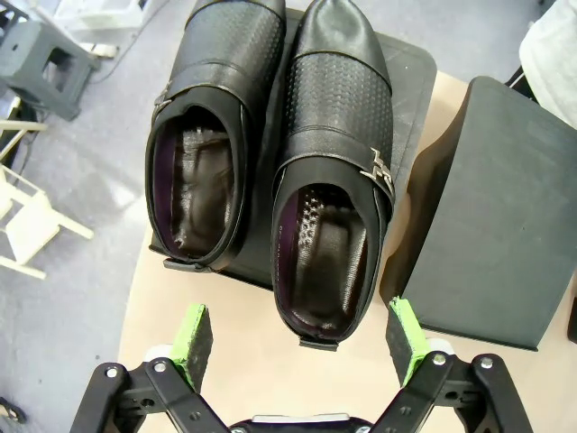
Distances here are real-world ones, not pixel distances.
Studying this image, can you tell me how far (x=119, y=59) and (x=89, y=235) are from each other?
0.79 meters

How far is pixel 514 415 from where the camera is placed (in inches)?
2.52

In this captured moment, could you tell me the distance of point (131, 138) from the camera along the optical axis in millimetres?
1164

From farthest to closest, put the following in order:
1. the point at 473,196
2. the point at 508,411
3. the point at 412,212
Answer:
the point at 412,212 → the point at 473,196 → the point at 508,411

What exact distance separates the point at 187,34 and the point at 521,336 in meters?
0.45

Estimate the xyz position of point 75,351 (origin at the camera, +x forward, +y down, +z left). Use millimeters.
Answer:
(1168, 549, 994)

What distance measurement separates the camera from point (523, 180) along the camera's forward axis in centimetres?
26.3

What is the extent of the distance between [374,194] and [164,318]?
29.1 centimetres

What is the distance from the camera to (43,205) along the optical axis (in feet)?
3.25

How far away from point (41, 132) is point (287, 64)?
1.54 m

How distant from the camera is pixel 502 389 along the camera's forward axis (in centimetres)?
7.5

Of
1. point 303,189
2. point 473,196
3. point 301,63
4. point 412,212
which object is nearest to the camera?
point 303,189

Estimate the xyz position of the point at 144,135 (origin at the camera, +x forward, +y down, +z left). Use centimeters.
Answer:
(116.4, -37.8, 59.5)

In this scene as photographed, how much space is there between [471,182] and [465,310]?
129 millimetres

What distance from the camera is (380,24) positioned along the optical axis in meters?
1.15

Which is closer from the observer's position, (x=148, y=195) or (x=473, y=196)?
(x=148, y=195)

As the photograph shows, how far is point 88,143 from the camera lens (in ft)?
3.81

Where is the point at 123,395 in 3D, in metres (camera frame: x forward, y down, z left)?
(0.082, 0.052, 0.053)

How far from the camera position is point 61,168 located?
3.804ft

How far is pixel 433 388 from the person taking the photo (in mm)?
80

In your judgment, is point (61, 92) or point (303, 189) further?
point (61, 92)

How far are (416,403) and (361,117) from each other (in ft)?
0.57

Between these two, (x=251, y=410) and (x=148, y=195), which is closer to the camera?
(x=148, y=195)
